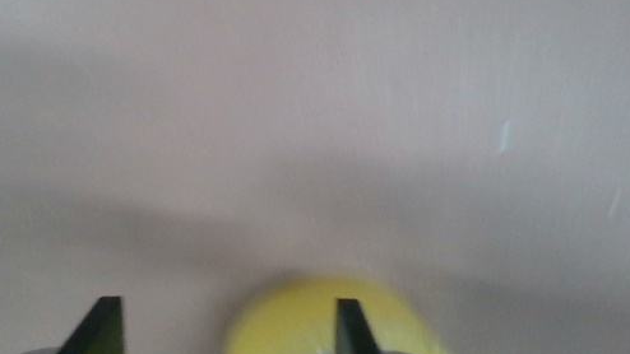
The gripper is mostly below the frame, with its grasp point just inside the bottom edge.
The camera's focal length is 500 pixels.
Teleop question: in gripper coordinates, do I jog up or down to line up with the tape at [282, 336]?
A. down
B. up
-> A. down
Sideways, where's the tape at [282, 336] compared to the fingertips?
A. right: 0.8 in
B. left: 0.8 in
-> A. right: 0.8 in
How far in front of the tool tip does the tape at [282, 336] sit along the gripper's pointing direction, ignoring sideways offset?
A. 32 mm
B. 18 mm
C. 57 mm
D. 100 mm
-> C. 57 mm
